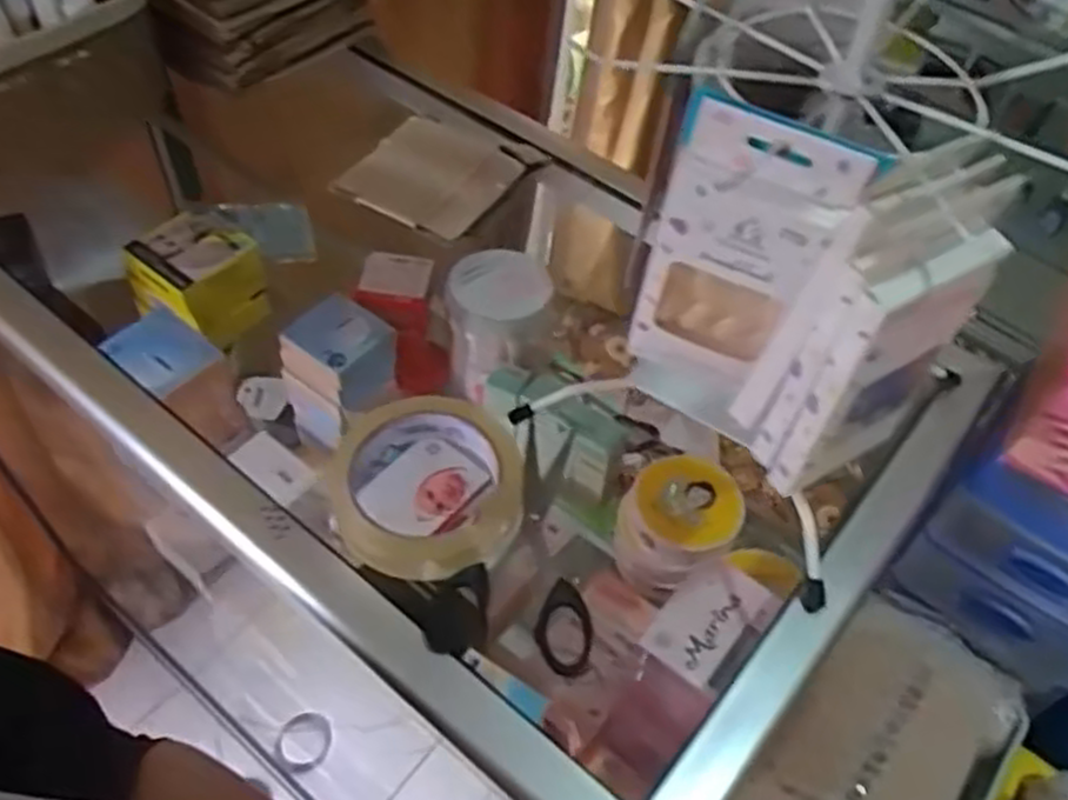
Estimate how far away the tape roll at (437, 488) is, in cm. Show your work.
Edge pixels: (325, 485), (524, 485)
True size ≈ 10.6 cm
Size in pixels = 524 - 325 = 199 px
Focal length ≈ 880 px
Distance = focal length × true size / size in pixels = 880 × 10.6 / 199 = 46.9 cm
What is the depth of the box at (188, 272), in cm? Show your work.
Edge pixels: (127, 278), (266, 278)
True size ≈ 12.7 cm
Size in pixels = 266 - 127 = 139 px
Distance = focal length × true size / size in pixels = 880 × 12.7 / 139 = 80.4 cm
